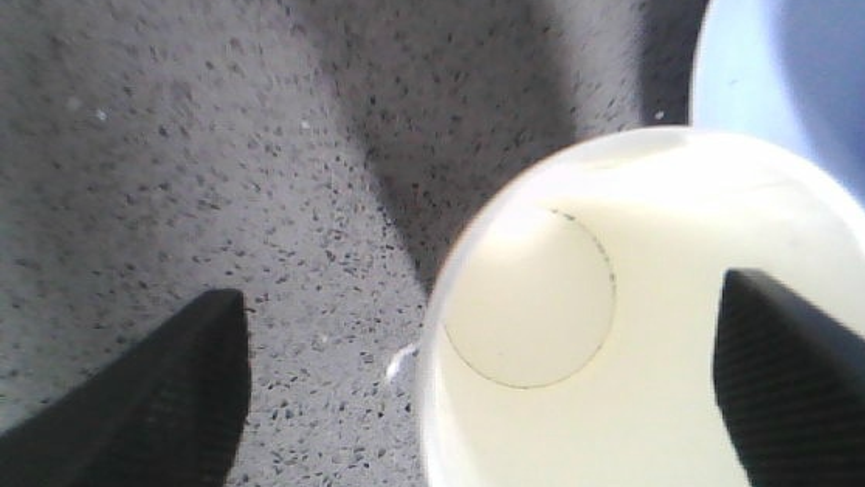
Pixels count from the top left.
Question: To point the jaws dead-on at the cup at (569, 417), how much should they move horizontally and vertically in the end effector's frame?
Answer: 3 cm to the right and 8 cm down to line up with the cup at (569, 417).

Question: Estimate how much forward motion is left before the fingertips draw level with the cup at (569, 417).
Answer: 7 cm or so.

